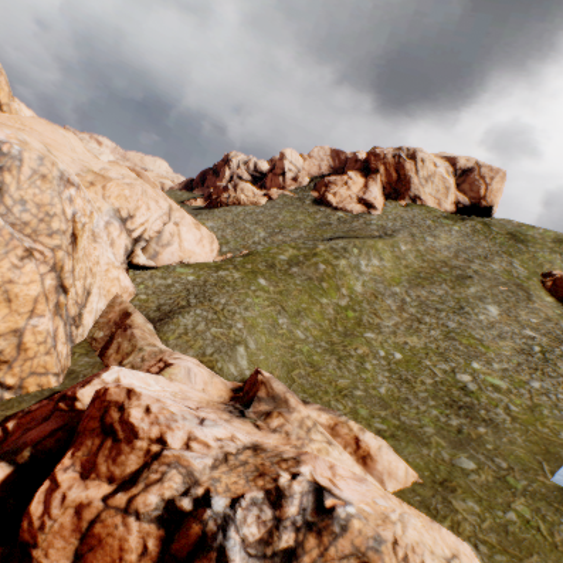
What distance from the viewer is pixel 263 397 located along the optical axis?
88.6 feet

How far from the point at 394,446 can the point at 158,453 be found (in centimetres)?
1899

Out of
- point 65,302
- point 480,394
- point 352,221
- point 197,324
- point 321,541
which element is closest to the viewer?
point 321,541

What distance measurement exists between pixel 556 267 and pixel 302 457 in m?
73.5

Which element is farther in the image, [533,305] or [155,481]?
[533,305]

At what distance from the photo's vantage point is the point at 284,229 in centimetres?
7683

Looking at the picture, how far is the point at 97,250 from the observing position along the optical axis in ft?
114

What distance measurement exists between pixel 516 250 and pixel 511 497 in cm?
5995

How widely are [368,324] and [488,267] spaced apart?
30.8 meters

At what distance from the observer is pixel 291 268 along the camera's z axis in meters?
51.0

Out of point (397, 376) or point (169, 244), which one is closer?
point (397, 376)

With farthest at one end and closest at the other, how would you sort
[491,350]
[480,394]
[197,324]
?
1. [491,350]
2. [480,394]
3. [197,324]

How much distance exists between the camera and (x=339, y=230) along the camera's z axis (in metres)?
77.5

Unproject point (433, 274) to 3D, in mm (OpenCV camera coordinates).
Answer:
(19724, -634, 63649)

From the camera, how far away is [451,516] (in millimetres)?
23918

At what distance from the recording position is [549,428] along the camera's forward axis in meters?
35.2

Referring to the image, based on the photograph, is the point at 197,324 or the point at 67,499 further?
the point at 197,324

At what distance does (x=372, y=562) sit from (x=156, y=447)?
26.2ft

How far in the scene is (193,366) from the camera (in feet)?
93.9

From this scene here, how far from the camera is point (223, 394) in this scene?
28.7 m

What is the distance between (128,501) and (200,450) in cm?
314

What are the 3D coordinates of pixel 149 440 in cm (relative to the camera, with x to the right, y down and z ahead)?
(-508, 611, 1649)

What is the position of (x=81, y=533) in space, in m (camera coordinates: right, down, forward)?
(-6.60, 8.35, 13.71)
